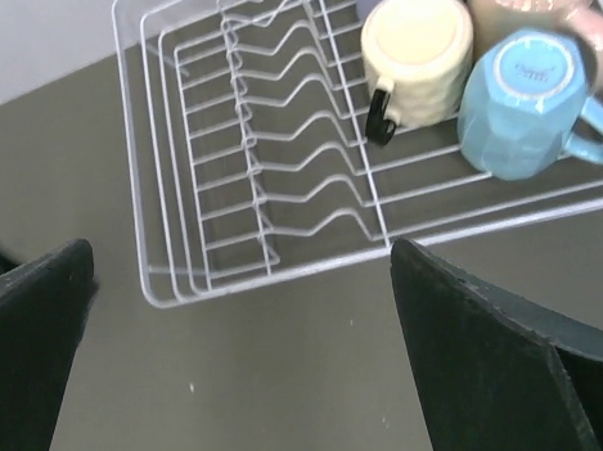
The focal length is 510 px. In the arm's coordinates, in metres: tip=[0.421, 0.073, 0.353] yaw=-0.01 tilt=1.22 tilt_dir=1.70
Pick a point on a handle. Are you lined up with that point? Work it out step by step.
Handle: pixel (583, 21)
Spot straight below the gripper: (377, 316)
Offset right in the image: about 0.164 m
Offset up in the image: about 0.179 m
Image right, in the arm's axes = (cos(yaw), sin(yaw)) = (cos(-0.01), sin(-0.01)) = (1.000, -0.010)
Image up, in the arm's axes = (-sin(yaw), cos(yaw)) = (0.010, 1.000)
Move = offset right * image right + offset up * image up = 0.164 * (1.000, -0.010) + 0.179 * (0.010, 1.000) = (0.166, 0.177) m
Goal = tip + move = (0.421, 0.073) + (0.166, 0.177) = (0.587, 0.250) m
Distance to move = sqrt(0.166^2 + 0.177^2) = 0.243 m
Lined up (within 0.02 m)? 0.243 >= 0.02, so no
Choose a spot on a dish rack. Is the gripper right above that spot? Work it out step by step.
Dish rack: pixel (260, 188)
Spot straight below the gripper: (377, 316)
Offset right in the image: about -0.106 m
Offset up in the image: about 0.127 m
Image right, in the arm's axes = (cos(yaw), sin(yaw)) = (cos(-0.01), sin(-0.01)) = (1.000, -0.010)
Image up, in the arm's axes = (-sin(yaw), cos(yaw)) = (0.010, 1.000)
Move = offset right * image right + offset up * image up = -0.106 * (1.000, -0.010) + 0.127 * (0.010, 1.000) = (-0.105, 0.128) m
Goal = tip + move = (0.421, 0.073) + (-0.105, 0.128) = (0.316, 0.201) m
Distance to move = sqrt((-0.105)^2 + 0.128^2) = 0.166 m
Lined up (within 0.02 m)? 0.166 >= 0.02, so no
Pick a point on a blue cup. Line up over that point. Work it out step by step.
Blue cup: pixel (526, 98)
Spot straight below the gripper: (377, 316)
Offset right in the image: about 0.120 m
Offset up in the image: about 0.124 m
Image right, in the arm's axes = (cos(yaw), sin(yaw)) = (cos(-0.01), sin(-0.01)) = (1.000, -0.010)
Image up, in the arm's axes = (-sin(yaw), cos(yaw)) = (0.010, 1.000)
Move = offset right * image right + offset up * image up = 0.120 * (1.000, -0.010) + 0.124 * (0.010, 1.000) = (0.121, 0.123) m
Goal = tip + move = (0.421, 0.073) + (0.121, 0.123) = (0.542, 0.196) m
Distance to move = sqrt(0.121^2 + 0.123^2) = 0.173 m
Lined up before the move (within 0.02 m)? 0.173 >= 0.02, so no
